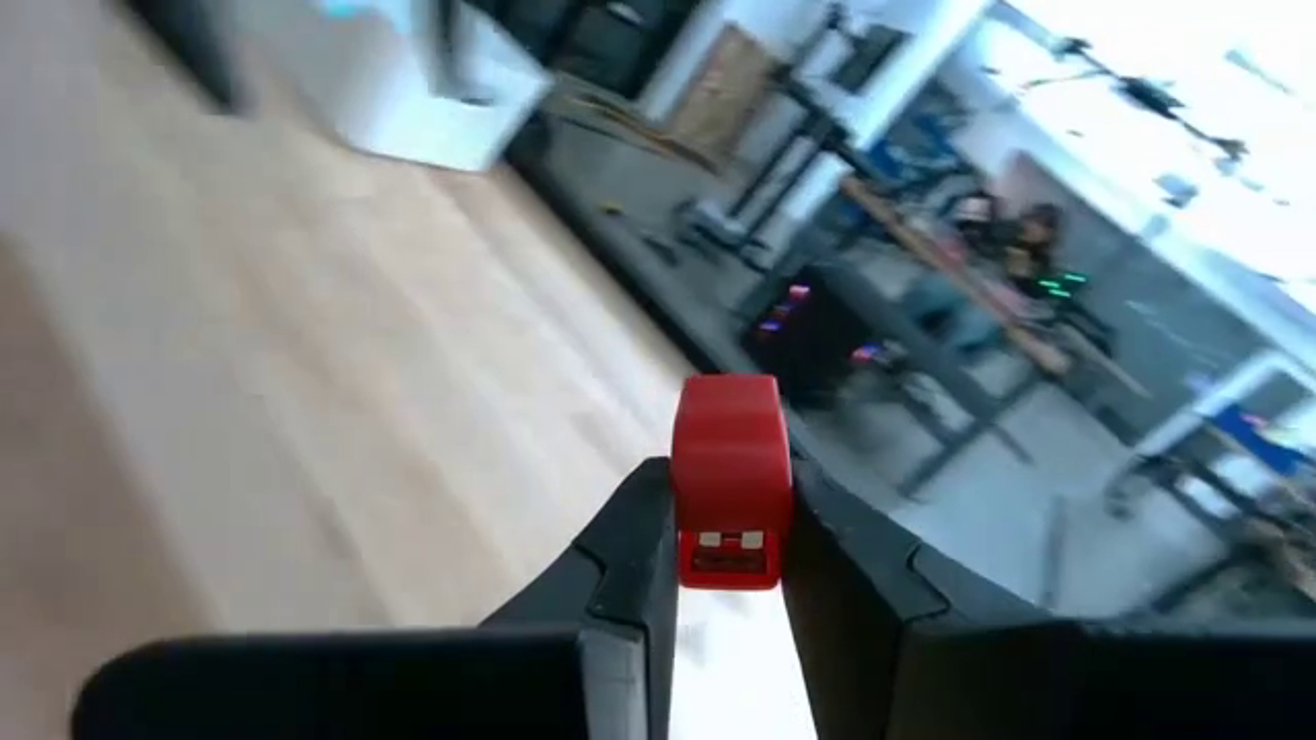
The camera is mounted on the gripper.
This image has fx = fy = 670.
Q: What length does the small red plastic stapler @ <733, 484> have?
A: close to 3.6 centimeters
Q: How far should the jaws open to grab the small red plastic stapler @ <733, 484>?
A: Around 1.7 centimeters, I'd say.
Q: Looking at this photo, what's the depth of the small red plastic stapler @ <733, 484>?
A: The camera is 9.5 centimeters from the small red plastic stapler @ <733, 484>.
